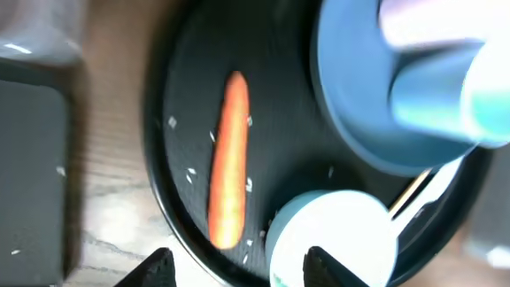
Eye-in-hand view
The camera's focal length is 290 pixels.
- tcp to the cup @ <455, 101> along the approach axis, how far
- About 0.129 meters along the axis.
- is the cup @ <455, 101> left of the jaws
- No.
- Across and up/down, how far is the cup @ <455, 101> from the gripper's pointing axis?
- Go 0.153 meters right and 0.021 meters up.
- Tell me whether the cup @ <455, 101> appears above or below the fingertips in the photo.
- In the photo, the cup @ <455, 101> is above the fingertips.
